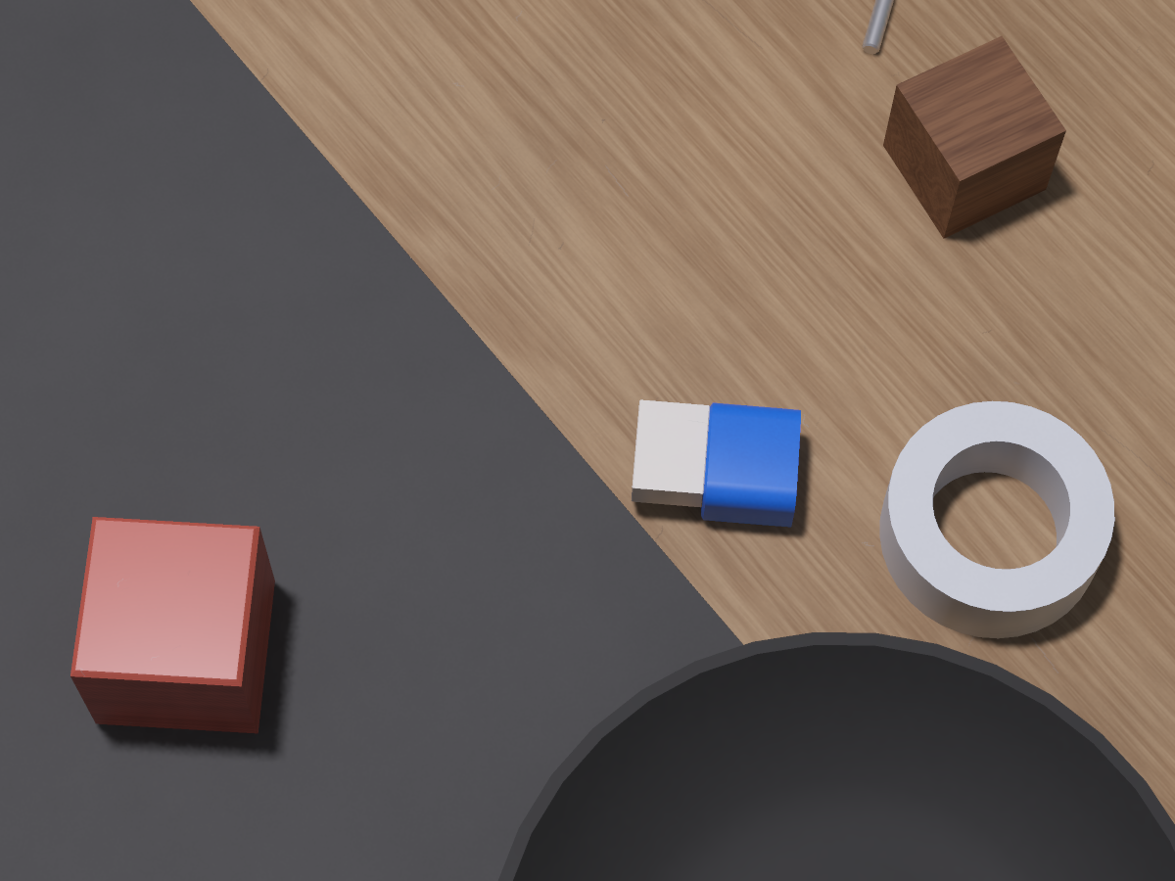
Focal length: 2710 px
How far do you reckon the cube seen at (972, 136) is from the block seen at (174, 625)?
That's roughly 22.4 centimeters.
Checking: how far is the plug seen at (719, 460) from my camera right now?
Roughly 63.3 centimeters.
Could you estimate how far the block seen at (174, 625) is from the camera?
59.5 centimeters from the camera.
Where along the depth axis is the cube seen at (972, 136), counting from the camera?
Approximately 65.3 centimeters.
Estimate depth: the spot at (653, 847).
Approximately 60.5 centimeters.
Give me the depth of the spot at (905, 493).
Close to 62.9 centimeters.
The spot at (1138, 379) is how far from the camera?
Roughly 66.2 centimeters from the viewpoint.
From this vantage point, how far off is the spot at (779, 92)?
Looks like 69.2 centimeters.
